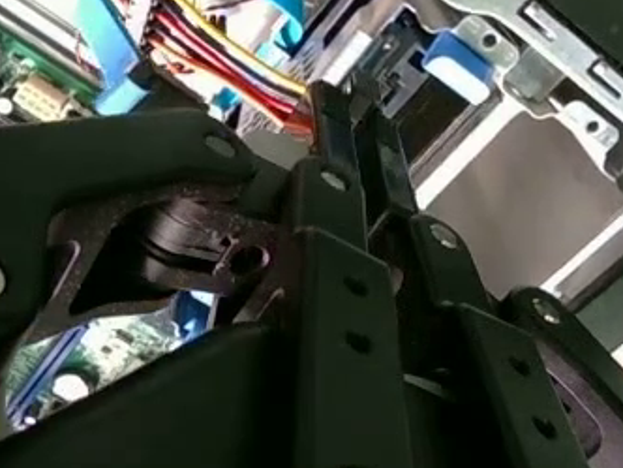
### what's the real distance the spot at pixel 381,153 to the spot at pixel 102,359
31.1 cm.

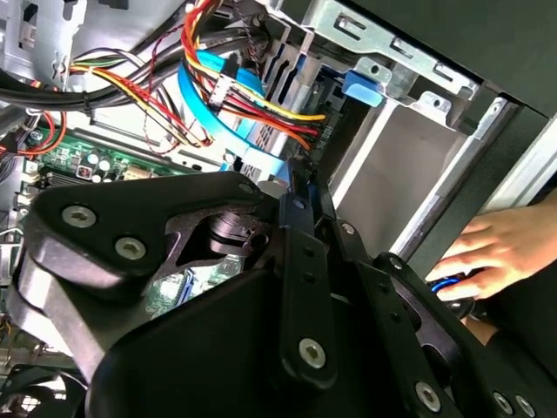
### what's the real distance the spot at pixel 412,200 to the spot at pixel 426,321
12.2 cm.

